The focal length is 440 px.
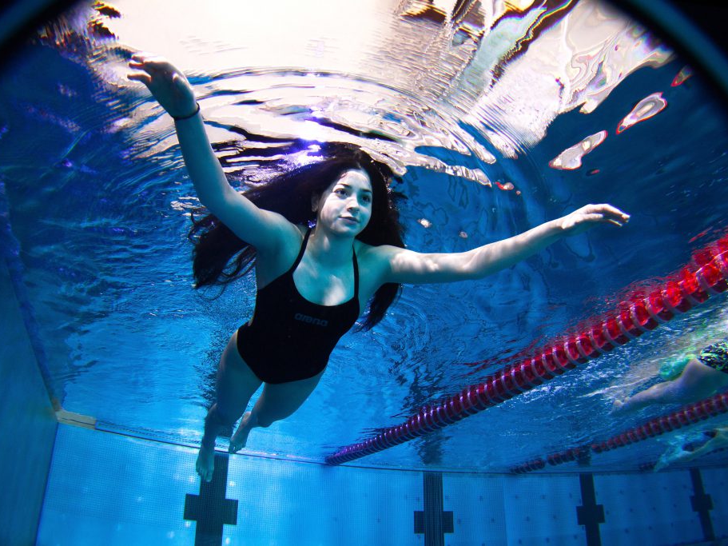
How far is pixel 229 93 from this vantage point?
10.5 feet

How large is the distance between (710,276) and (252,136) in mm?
4894

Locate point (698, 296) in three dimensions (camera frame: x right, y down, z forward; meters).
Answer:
(3.70, 0.27, 4.99)

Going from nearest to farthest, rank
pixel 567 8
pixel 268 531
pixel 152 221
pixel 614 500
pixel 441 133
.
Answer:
1. pixel 567 8
2. pixel 441 133
3. pixel 152 221
4. pixel 268 531
5. pixel 614 500

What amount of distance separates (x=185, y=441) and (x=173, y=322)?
6429mm

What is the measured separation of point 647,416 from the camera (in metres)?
10.8

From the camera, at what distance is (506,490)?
44.4 feet

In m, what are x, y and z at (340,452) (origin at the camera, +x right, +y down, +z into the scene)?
(-0.67, 4.93, 12.06)

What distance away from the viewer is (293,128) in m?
3.52

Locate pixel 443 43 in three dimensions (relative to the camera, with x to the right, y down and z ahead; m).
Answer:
(0.51, -1.48, 2.84)

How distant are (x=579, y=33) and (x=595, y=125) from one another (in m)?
0.85

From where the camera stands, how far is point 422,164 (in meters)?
3.80

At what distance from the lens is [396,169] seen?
3.82m

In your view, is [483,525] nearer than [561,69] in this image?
No

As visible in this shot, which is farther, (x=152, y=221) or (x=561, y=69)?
(x=152, y=221)

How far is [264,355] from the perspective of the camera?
3.24m

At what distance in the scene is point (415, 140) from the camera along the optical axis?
3.58 m

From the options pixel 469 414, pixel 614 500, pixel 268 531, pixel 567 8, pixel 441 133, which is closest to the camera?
pixel 567 8

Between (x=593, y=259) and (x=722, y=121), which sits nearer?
(x=722, y=121)

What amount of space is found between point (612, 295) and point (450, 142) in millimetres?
3400

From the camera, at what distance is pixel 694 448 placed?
12737 mm

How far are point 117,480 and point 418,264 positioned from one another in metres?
10.3

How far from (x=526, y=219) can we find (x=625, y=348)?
4.24 metres
